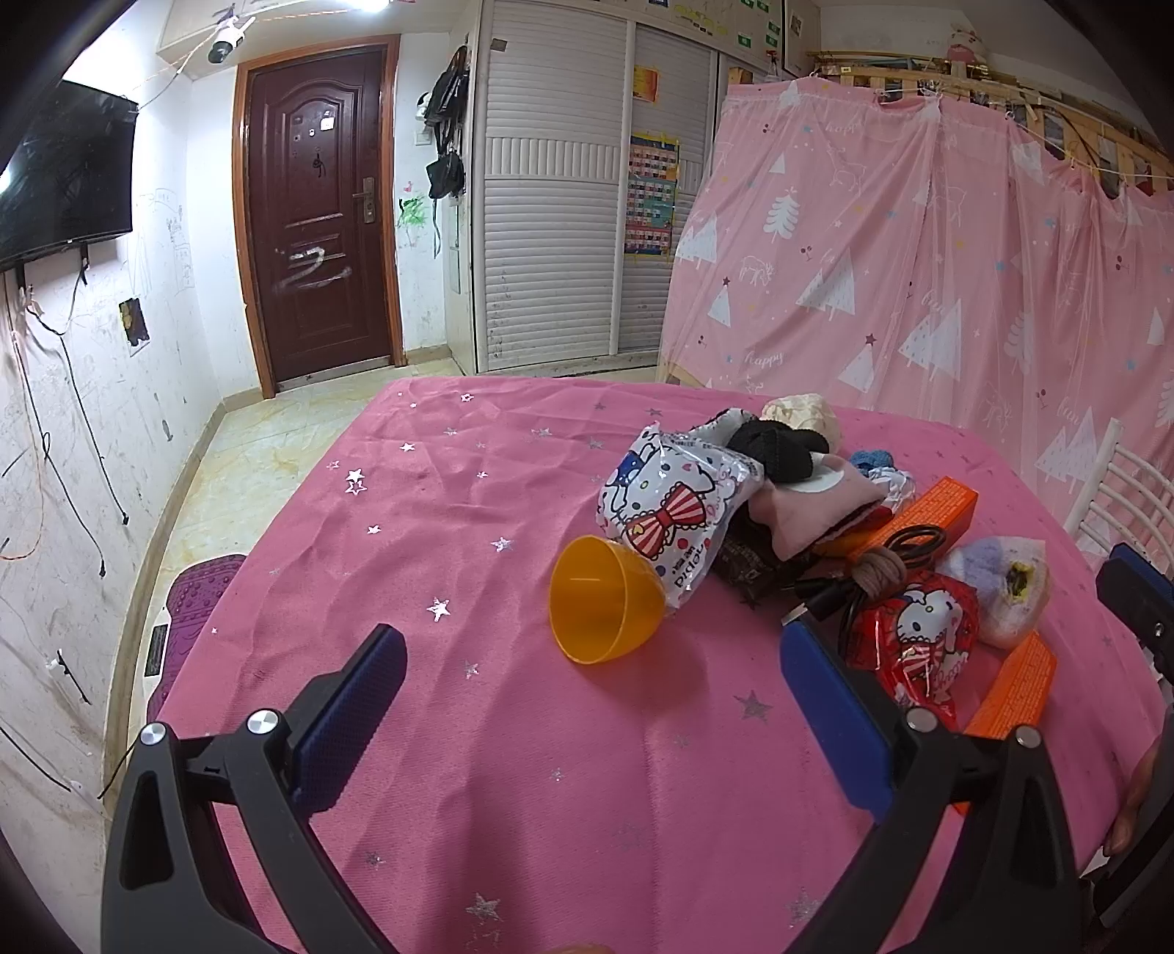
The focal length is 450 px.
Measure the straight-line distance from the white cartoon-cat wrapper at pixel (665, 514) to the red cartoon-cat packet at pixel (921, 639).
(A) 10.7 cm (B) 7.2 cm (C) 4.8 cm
(A) 10.7 cm
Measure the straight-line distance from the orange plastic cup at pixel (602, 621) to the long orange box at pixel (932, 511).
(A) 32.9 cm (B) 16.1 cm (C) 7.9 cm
(B) 16.1 cm
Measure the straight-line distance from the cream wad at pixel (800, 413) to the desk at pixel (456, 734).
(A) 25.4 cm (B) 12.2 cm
(A) 25.4 cm
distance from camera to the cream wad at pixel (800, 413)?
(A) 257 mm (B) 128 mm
(A) 257 mm
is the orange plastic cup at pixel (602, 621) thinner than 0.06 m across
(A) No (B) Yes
(B) Yes
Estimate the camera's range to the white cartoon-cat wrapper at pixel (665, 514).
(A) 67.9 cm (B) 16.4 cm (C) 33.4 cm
(B) 16.4 cm
